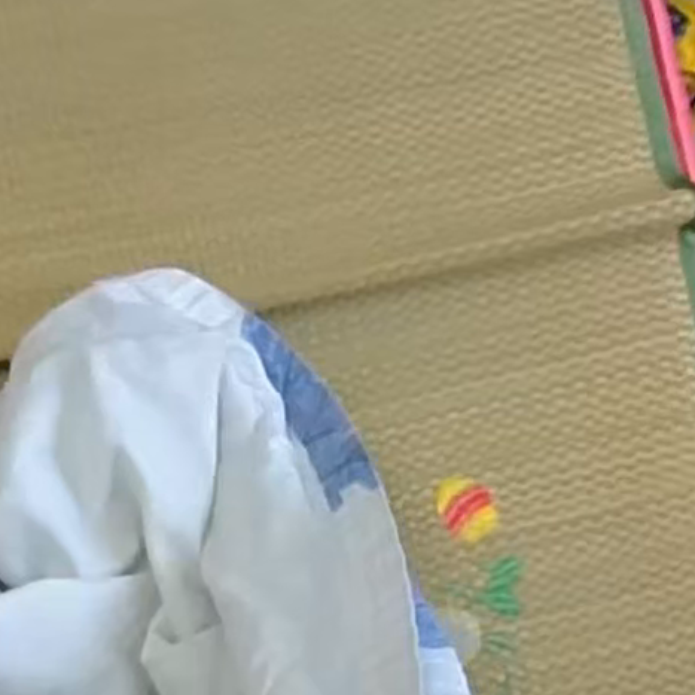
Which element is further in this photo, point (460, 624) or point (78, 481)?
point (460, 624)

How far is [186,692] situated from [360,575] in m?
0.116

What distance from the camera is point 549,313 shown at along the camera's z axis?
0.694m

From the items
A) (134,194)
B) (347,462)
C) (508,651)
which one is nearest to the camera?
(347,462)

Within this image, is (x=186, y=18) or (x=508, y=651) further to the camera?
(x=186, y=18)

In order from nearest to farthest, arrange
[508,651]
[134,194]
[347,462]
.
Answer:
1. [347,462]
2. [508,651]
3. [134,194]

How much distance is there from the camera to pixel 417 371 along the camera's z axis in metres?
0.687

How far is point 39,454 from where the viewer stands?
55.6 cm

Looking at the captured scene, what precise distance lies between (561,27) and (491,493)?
0.309 m

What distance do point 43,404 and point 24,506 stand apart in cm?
5.8

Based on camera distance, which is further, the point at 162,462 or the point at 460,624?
the point at 460,624

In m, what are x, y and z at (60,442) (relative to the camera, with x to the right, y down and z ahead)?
(-0.151, 0.051, 0.561)

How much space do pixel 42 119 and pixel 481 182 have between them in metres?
0.289

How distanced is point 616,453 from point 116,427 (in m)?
0.324

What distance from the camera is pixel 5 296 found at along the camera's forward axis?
680 mm

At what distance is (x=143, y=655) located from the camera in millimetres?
521

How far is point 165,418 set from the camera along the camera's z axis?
54.9cm

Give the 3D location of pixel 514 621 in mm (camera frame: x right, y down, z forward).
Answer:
(105, 172, 651)

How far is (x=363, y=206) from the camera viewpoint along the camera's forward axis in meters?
0.702

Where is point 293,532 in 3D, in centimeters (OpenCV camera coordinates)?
(-2.6, 9.1, 51.4)

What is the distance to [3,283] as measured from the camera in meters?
0.683

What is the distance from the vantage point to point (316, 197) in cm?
70.6

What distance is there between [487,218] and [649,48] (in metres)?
0.158
